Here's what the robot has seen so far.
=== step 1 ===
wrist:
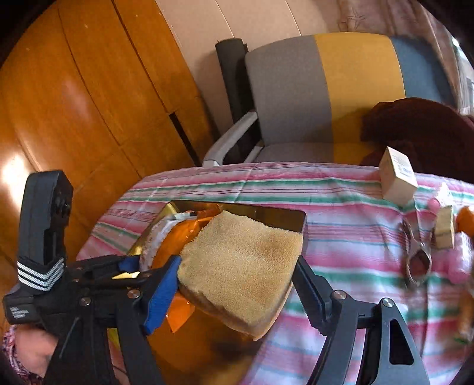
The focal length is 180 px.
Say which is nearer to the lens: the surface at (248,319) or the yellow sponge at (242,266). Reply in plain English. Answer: The surface at (248,319) is closest.
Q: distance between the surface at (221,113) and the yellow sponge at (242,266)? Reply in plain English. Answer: Roughly 53.1 inches.
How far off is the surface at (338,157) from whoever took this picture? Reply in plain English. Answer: Roughly 25.1 inches.
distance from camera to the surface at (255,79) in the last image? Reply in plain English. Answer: 28.9 inches or so.
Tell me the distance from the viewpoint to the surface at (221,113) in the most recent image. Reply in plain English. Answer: 48.3 inches.
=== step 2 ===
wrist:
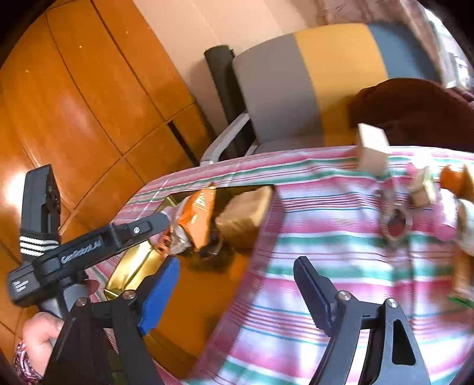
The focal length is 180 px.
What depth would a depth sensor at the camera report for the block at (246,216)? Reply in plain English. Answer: Looks like 8.7 inches.
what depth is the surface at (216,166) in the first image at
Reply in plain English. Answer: That's 19.7 inches.
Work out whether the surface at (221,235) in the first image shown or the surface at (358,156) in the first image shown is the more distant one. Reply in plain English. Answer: The farther one is the surface at (358,156) in the first image shown.
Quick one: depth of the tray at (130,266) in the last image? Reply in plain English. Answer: Looks like 12.6 inches.
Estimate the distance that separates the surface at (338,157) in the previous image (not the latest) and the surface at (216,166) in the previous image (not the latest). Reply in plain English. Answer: Close to 19.7 inches.
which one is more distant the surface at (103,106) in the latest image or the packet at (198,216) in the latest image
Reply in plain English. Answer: It would be the surface at (103,106) in the latest image.
